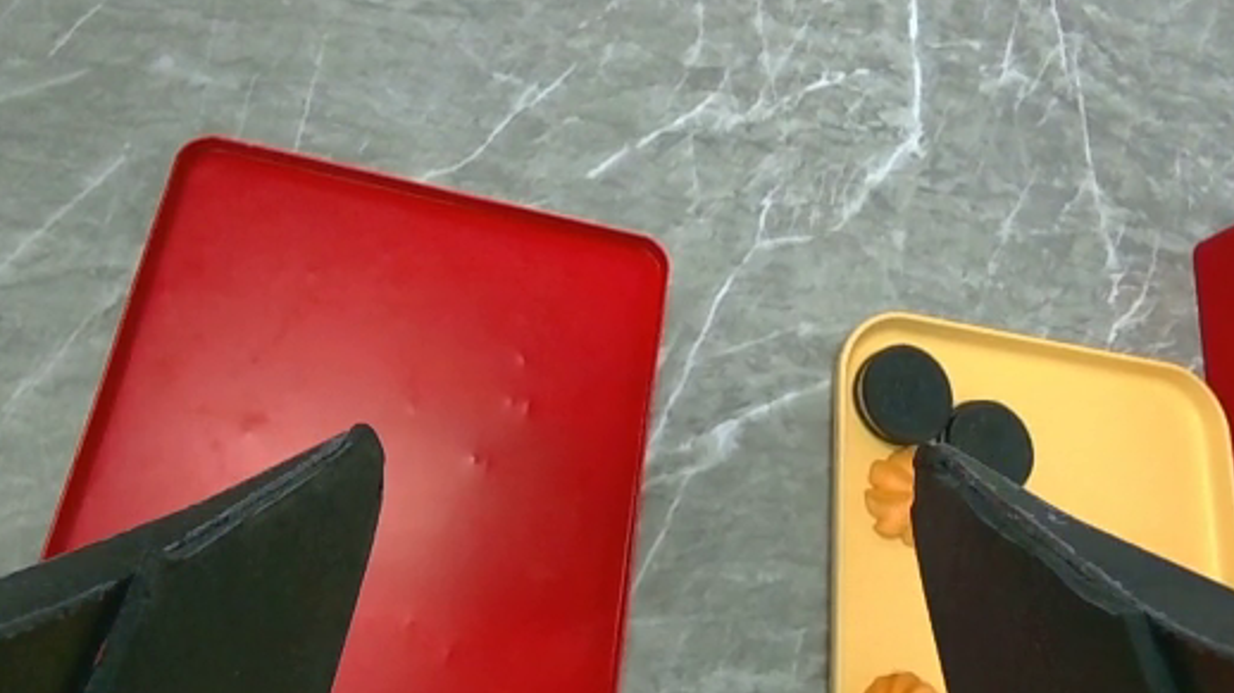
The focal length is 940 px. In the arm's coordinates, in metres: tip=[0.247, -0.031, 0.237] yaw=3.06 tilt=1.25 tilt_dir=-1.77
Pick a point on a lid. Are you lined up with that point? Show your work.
Lid: at (315, 296)
Spot straight below the gripper: (472, 586)
Gap right in the picture ≈ -0.071 m
Gap up in the picture ≈ 0.107 m
Picture right, in the arm's axes = (cos(yaw), sin(yaw)) = (cos(3.06), sin(3.06)) = (-0.997, 0.082)
Picture up, in the arm's axes = (-sin(yaw), cos(yaw)) = (-0.082, -0.997)
Move = gap right · picture right + gap up · picture up = -0.071 · (-0.997, 0.082) + 0.107 · (-0.082, -0.997) = (0.062, -0.113) m
Target = tip + move = (0.247, -0.031) + (0.062, -0.113) = (0.309, -0.144) m
Length of the move = √(0.062² + (-0.113)²) = 0.129 m
Lined up (within 0.02 m)? 0.129 ≥ 0.02, so no
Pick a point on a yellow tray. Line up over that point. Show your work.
Yellow tray: at (1130, 432)
Spot straight below the gripper: (472, 586)
Gap right in the picture ≈ 0.315 m
Gap up in the picture ≈ 0.087 m
Picture right, in the arm's axes = (cos(yaw), sin(yaw)) = (cos(3.06), sin(3.06)) = (-0.997, 0.082)
Picture up, in the arm's axes = (-sin(yaw), cos(yaw)) = (-0.082, -0.997)
Move = gap right · picture right + gap up · picture up = 0.315 · (-0.997, 0.082) + 0.087 · (-0.082, -0.997) = (-0.321, -0.061) m
Target = tip + move = (0.247, -0.031) + (-0.321, -0.061) = (-0.074, -0.092) m
Length of the move = √((-0.321)² + (-0.061)²) = 0.327 m
Lined up before moving (within 0.02 m)? 0.327 ≥ 0.02, so no
